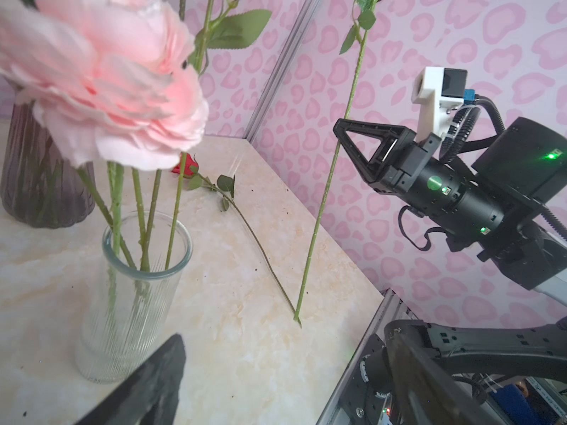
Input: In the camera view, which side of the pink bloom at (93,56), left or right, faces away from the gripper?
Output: left
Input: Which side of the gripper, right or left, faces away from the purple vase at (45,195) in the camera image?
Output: right
